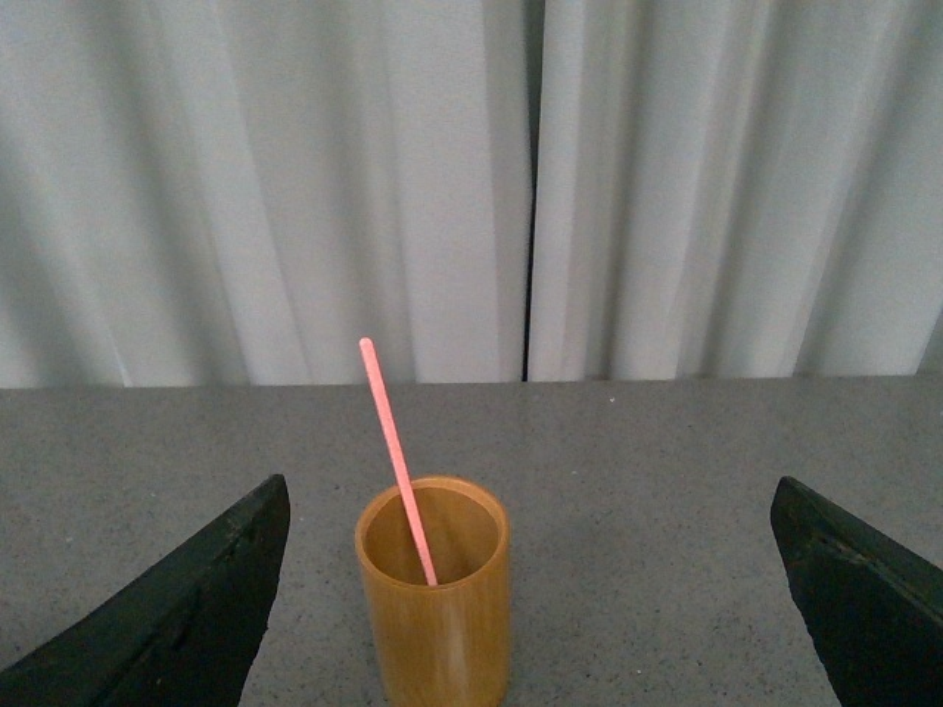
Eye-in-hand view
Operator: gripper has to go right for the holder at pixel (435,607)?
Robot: No.
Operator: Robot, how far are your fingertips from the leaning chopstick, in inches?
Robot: 9.2
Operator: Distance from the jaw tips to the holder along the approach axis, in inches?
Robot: 4.1
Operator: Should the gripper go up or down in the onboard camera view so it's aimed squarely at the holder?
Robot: down
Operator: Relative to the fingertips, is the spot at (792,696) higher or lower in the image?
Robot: Lower.
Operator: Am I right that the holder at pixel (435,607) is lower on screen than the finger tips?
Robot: Yes.
